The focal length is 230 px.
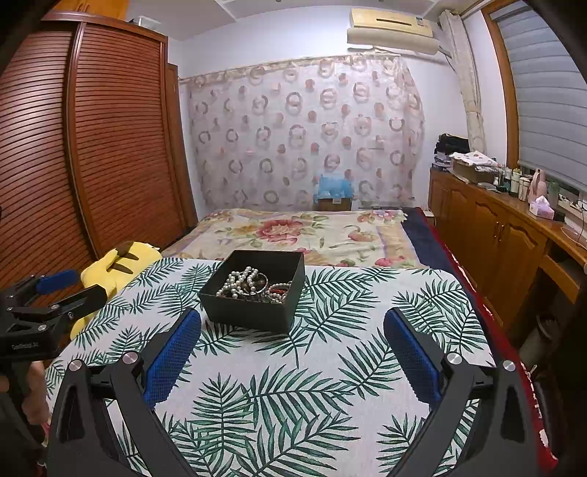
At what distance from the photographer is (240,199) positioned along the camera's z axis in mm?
2285

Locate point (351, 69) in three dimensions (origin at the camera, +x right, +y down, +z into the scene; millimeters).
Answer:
(541, -1630, 1547)

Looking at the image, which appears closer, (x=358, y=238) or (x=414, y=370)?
(x=414, y=370)

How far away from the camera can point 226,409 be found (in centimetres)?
19.3

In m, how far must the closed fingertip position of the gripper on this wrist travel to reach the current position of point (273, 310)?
0.15

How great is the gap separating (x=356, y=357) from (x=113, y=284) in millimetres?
722

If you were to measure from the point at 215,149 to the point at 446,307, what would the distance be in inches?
91.59

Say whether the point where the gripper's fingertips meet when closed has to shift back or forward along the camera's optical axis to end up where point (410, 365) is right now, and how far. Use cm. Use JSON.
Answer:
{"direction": "back", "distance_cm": 5.3}

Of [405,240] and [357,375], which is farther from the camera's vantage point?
[405,240]

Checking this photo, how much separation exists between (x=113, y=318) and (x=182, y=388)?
9.46 inches

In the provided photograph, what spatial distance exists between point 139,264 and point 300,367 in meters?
0.71

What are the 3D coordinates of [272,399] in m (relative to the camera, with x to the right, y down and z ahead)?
(-0.022, 0.164, 0.205)

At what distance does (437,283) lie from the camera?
0.34 metres

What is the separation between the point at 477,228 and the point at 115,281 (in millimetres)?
1941

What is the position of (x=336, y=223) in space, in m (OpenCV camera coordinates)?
(0.264, -0.143, 1.325)

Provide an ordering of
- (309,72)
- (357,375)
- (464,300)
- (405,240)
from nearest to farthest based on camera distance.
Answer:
(357,375)
(464,300)
(405,240)
(309,72)

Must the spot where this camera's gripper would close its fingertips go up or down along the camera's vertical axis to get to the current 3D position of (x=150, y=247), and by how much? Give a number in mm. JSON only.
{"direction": "up", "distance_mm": 39}

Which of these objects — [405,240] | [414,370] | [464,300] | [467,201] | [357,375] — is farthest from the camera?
[467,201]

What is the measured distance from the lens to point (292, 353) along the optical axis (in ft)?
0.86

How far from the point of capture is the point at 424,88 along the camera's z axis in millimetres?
1473

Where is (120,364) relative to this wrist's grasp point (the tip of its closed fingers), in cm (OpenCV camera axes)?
(-6.4, 0.6, -7.3)

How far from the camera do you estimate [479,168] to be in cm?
107.4

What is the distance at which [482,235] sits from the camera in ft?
3.56

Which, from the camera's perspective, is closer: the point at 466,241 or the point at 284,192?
the point at 466,241

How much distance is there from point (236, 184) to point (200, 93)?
109.0 cm

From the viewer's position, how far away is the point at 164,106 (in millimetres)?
1036

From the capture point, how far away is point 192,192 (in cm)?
228.0
